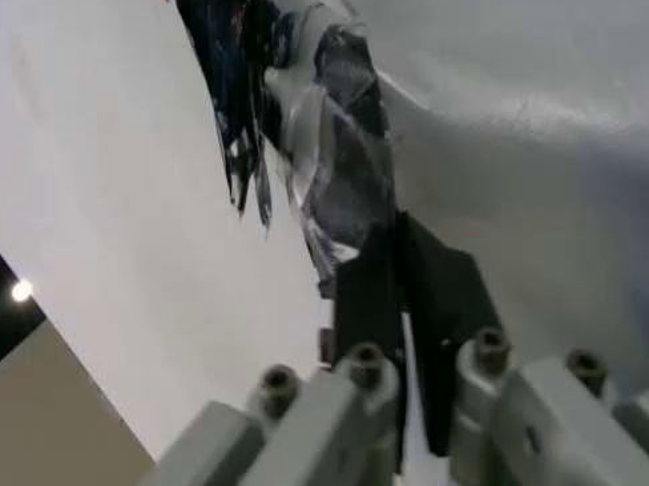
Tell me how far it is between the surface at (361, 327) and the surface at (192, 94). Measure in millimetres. 193
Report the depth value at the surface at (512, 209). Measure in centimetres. 14.2
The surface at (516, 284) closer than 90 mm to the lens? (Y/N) N
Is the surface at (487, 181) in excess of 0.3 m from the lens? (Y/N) N
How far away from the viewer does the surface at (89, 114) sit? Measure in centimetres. 35.6
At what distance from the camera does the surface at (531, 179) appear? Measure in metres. 0.133
